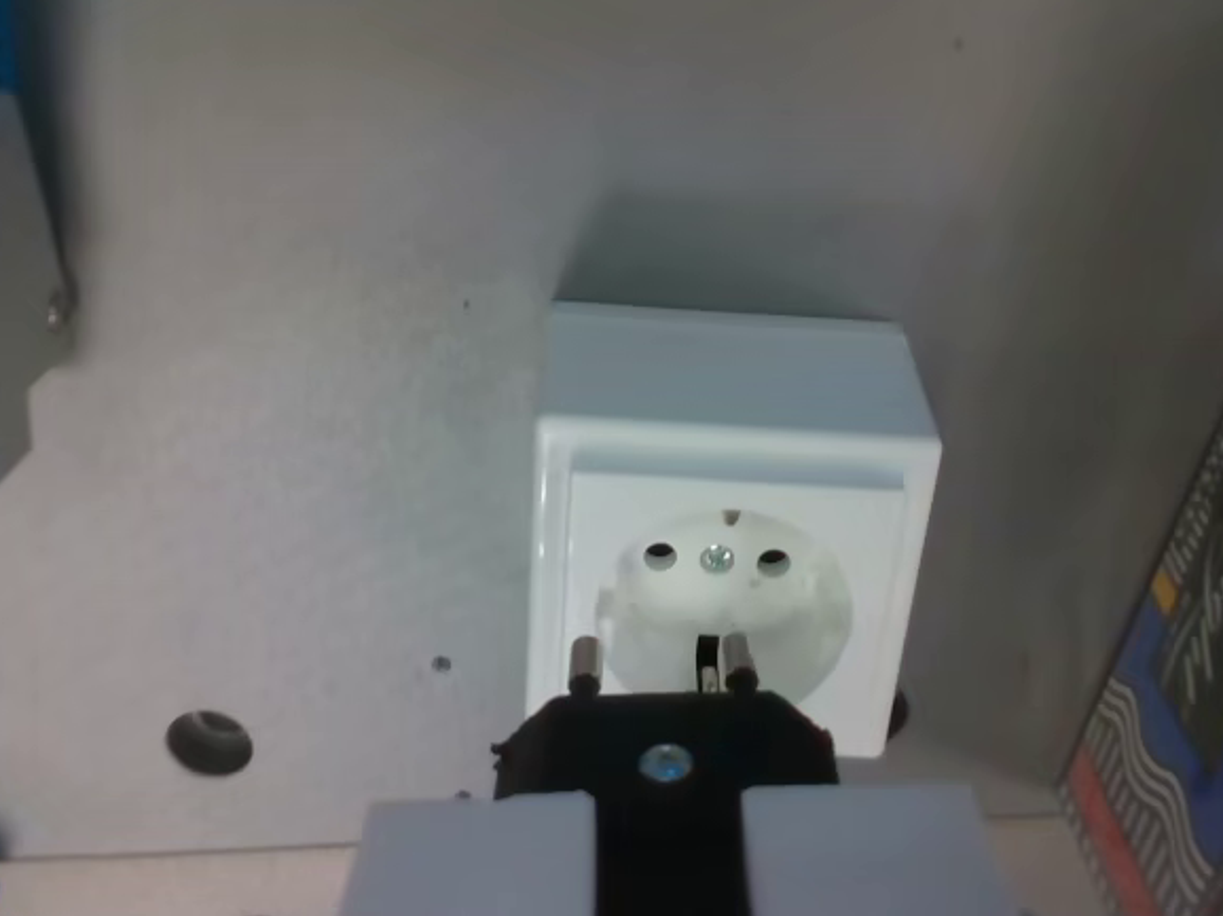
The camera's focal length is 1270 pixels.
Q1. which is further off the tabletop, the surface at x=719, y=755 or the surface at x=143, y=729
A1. surface at x=719, y=755

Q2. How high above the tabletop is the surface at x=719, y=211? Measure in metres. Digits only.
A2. 0.000

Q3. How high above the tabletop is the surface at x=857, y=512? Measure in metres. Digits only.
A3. 0.048

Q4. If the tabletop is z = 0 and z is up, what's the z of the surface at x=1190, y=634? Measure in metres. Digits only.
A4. 0.024

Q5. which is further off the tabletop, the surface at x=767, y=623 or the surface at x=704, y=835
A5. surface at x=704, y=835

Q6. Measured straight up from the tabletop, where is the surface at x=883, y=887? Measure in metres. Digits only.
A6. 0.142

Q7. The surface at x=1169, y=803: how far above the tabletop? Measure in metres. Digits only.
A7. 0.039

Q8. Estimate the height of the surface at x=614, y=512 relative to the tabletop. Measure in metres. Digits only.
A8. 0.048

